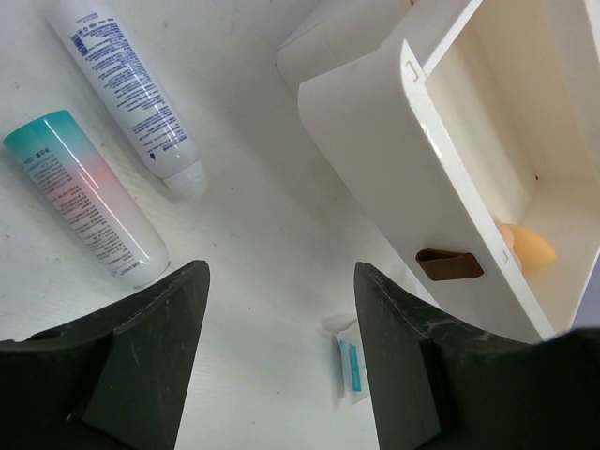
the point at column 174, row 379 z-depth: 11 centimeters
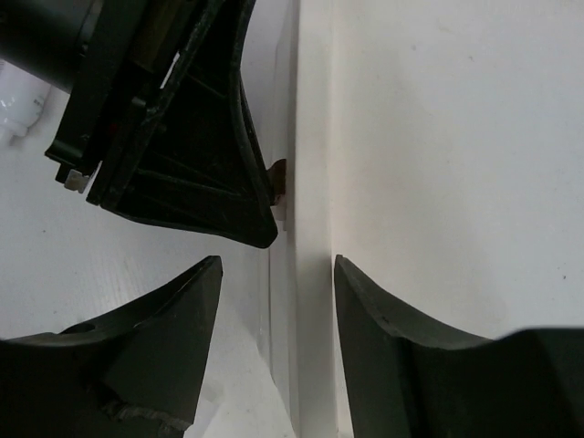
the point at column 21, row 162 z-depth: 36 centimeters
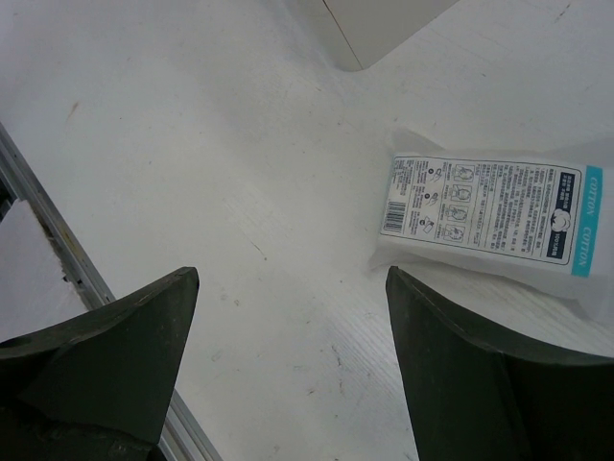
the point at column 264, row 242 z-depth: 33 centimeters
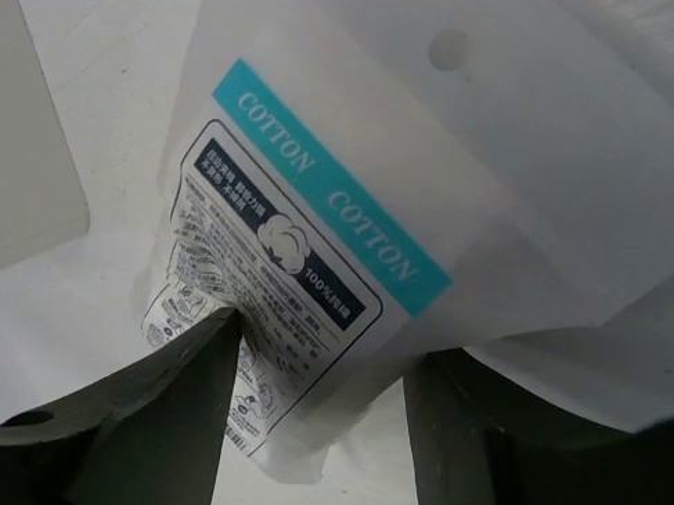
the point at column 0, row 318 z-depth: 48 centimeters
